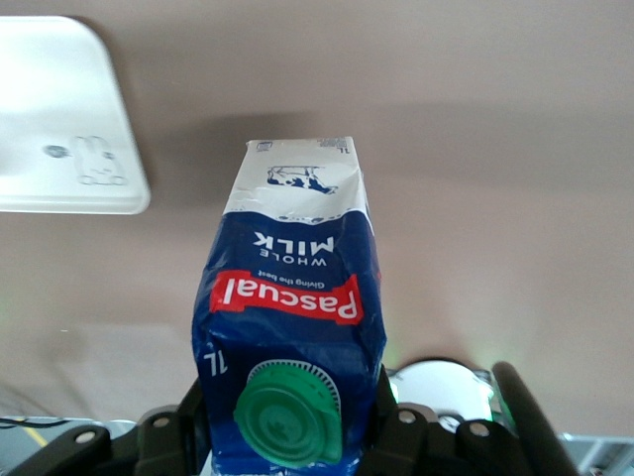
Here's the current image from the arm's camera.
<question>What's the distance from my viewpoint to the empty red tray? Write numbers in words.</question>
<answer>Not in this picture.</answer>
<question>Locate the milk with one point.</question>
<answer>(291, 297)</answer>
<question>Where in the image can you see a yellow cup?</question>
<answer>Not in the image.</answer>
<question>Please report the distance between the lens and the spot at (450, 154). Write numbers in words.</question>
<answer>Forty-two centimetres.</answer>
